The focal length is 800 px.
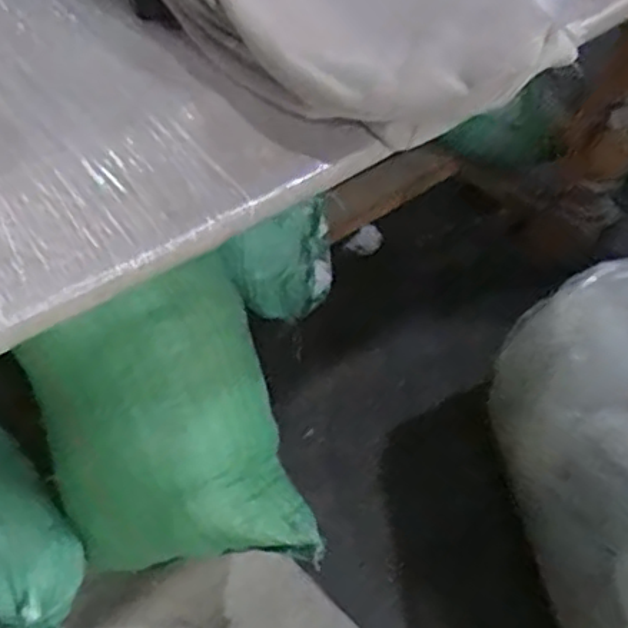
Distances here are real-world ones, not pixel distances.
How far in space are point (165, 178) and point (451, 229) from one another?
122.8 centimetres

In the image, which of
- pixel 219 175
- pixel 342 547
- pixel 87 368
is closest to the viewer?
pixel 219 175

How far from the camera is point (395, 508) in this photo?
124.5 cm

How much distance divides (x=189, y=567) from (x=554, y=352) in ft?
1.922

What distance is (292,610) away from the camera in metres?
1.117

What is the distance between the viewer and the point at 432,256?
1657 mm

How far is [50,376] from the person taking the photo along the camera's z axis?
98.3cm

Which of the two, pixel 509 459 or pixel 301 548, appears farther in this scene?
pixel 509 459

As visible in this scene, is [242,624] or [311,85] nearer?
[311,85]

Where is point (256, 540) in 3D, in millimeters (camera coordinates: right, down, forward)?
(-69, 269, 965)

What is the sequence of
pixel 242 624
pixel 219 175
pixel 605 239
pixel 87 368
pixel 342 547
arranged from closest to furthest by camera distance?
pixel 219 175, pixel 87 368, pixel 242 624, pixel 342 547, pixel 605 239

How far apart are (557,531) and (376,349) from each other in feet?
1.615

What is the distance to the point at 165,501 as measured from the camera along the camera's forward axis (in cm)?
97.4

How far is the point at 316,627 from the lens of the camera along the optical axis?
110.5 cm

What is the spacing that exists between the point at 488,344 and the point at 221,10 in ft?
3.378

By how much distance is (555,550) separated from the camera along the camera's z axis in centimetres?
107.1

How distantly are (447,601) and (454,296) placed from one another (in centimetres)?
64.5

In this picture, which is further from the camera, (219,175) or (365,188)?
(365,188)

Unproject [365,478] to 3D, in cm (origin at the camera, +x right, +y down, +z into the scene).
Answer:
(8.0, 25.9, 128.4)

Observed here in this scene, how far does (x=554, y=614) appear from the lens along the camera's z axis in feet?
3.505

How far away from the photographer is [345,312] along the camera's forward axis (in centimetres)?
149.4

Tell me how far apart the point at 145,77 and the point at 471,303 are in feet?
3.657

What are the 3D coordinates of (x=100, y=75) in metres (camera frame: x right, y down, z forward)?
(-0.164, -0.184, 0.597)
